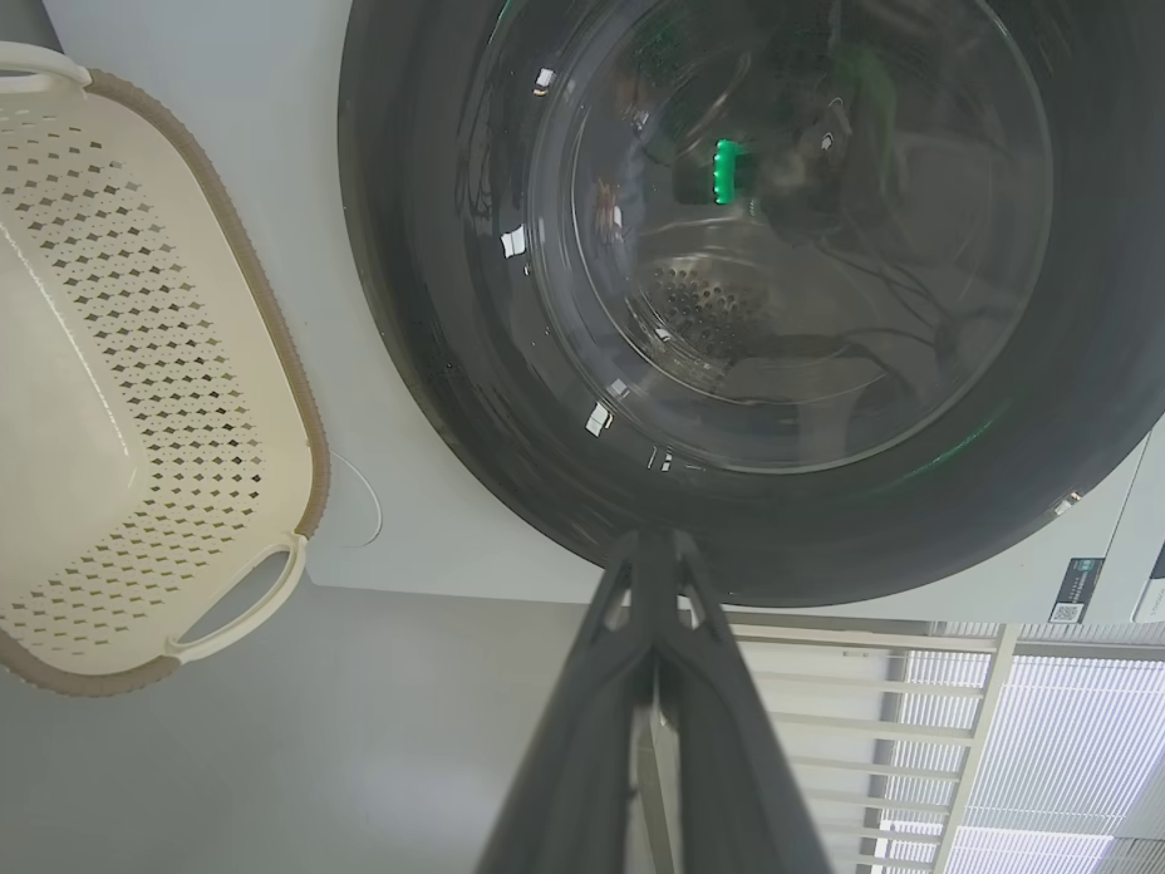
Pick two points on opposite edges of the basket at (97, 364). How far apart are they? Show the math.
Physical span ≈ 30.0 cm
Edge pixels: (97, 73), (97, 695)
Span in the image = 695 − 73 = 622 px
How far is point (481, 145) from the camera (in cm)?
32.0
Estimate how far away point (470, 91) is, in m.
0.305
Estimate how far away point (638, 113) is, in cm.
34.2
